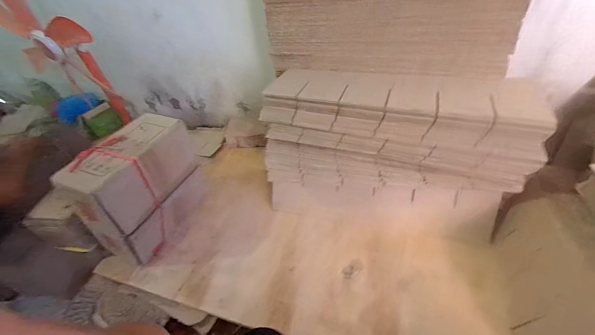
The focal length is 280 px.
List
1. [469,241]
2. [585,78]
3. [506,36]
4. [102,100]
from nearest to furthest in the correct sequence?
1. [506,36]
2. [469,241]
3. [585,78]
4. [102,100]

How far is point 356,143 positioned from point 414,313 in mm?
382

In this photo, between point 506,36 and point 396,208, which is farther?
point 396,208

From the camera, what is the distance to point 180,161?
2.390ft

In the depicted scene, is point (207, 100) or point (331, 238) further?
point (207, 100)

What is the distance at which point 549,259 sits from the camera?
53.7 centimetres

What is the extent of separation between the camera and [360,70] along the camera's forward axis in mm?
729

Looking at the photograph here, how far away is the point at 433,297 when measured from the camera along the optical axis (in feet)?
2.00

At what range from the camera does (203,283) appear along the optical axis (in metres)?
0.66

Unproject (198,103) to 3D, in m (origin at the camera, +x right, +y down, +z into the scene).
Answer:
(-0.417, -0.268, 1.189)

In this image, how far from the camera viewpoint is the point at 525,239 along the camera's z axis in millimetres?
587

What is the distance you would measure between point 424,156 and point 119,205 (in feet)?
2.21

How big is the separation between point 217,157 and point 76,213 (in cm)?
43.8

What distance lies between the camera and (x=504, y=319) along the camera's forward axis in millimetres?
551

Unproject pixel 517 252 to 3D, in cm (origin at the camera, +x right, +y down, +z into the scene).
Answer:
(45.7, 17.6, 58.8)

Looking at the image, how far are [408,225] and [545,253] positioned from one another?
0.27 meters

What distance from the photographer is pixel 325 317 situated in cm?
60.1

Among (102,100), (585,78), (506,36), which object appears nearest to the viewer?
(506,36)

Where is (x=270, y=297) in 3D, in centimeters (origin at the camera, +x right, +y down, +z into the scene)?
(-6.2, 29.5, 64.4)

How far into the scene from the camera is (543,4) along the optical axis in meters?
0.69

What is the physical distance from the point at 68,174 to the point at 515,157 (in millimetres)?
873

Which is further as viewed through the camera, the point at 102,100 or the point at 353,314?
the point at 102,100

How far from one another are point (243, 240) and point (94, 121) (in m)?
0.95
